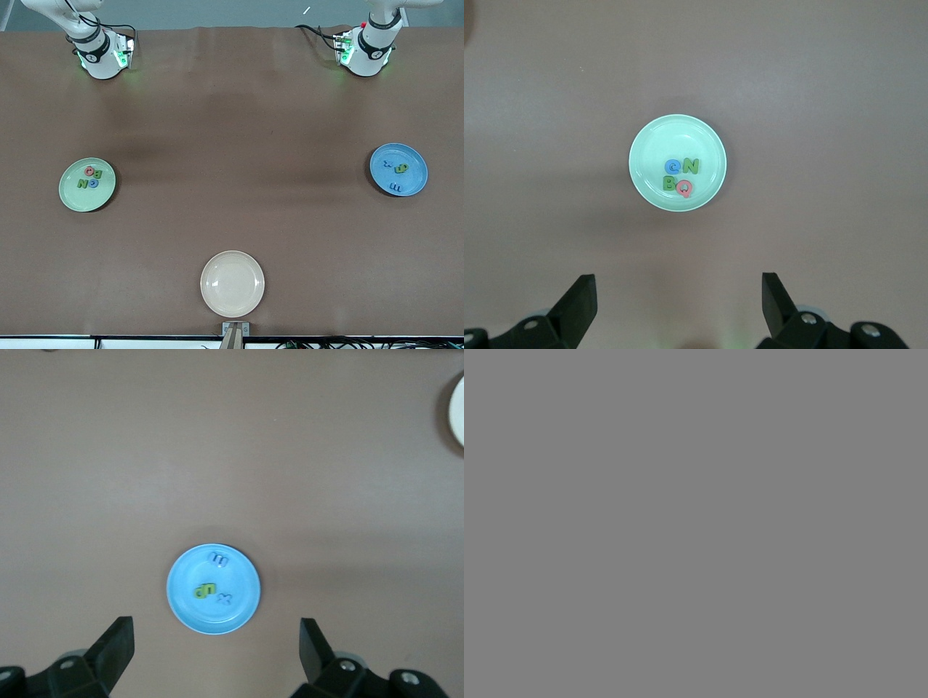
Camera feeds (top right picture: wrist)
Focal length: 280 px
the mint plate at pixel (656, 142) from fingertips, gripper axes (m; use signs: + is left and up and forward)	(0.071, 0.080, 0.433)
